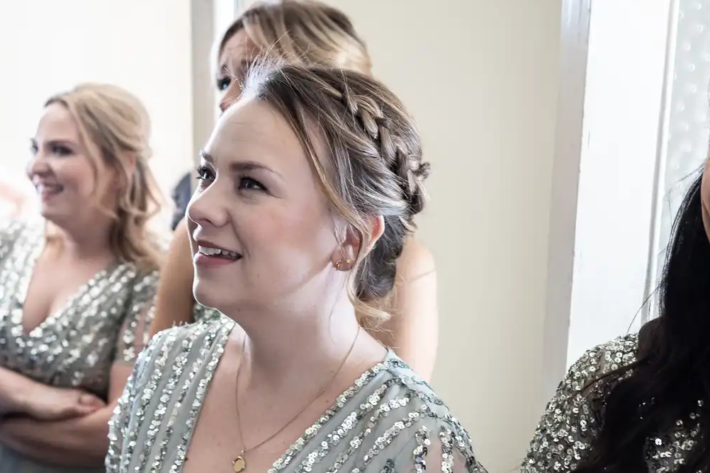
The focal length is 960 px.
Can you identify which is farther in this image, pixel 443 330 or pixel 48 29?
pixel 48 29

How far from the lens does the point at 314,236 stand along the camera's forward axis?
1.04 meters

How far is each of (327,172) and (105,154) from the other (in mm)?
938

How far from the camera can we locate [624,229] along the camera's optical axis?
160 cm

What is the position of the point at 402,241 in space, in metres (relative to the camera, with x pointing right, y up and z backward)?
(0.06, -0.01, -1.20)

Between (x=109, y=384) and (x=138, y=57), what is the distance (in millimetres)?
2274

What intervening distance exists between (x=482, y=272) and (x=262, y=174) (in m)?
0.96

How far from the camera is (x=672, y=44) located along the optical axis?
5.12 ft

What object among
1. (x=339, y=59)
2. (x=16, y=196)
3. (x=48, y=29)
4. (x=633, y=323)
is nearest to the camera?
(x=339, y=59)

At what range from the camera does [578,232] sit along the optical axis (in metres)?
1.57

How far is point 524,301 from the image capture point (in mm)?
1914

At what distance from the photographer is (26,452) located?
68.6 inches

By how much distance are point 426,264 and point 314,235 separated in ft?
1.35

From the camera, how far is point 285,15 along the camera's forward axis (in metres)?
1.45

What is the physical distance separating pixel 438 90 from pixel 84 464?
3.15 ft

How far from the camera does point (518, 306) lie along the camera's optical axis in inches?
75.3

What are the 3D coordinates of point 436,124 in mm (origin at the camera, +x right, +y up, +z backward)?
(157, 214, -1876)

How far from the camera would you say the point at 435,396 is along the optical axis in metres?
1.08

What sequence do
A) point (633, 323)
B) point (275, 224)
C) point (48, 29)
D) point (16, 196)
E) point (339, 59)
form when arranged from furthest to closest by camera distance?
point (48, 29)
point (16, 196)
point (633, 323)
point (339, 59)
point (275, 224)

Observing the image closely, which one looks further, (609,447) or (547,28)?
(547,28)

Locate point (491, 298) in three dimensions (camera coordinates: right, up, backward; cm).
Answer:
(27, -12, -192)

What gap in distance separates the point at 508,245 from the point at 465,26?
1.41ft
